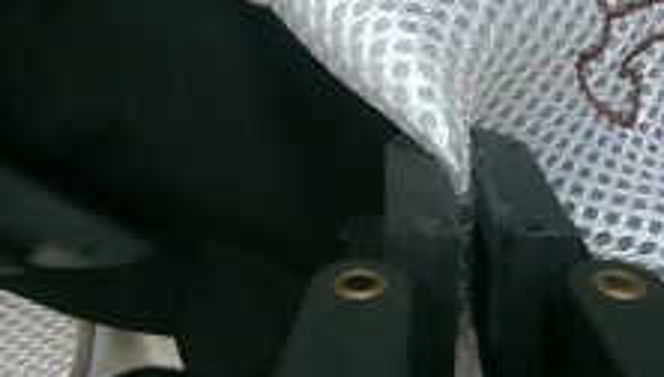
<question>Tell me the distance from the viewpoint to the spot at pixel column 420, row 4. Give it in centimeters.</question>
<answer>11.8 centimeters.</answer>
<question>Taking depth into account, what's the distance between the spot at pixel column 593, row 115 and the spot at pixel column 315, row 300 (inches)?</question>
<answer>4.4 inches.</answer>
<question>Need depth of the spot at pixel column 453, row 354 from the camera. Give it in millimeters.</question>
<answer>82 millimeters.</answer>
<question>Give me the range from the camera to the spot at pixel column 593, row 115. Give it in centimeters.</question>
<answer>15.6 centimeters.</answer>
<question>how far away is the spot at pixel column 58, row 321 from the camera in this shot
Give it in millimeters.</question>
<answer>183 millimeters.</answer>
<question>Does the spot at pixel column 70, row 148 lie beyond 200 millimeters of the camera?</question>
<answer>No.</answer>
